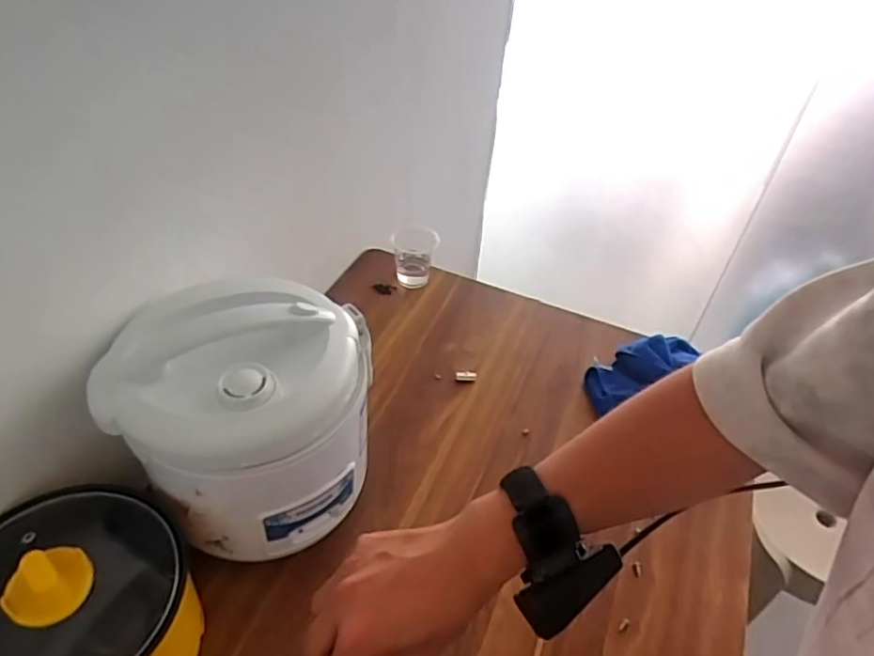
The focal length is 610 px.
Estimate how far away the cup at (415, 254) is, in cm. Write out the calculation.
Endpoints: (415, 226), (415, 289)
True span ≈ 9.6 cm
Apparent span = 289 - 226 = 63 px
Distance from the camera = focal length × true span / apparent span = 610 × 9.6 / 63 = 93.0 cm
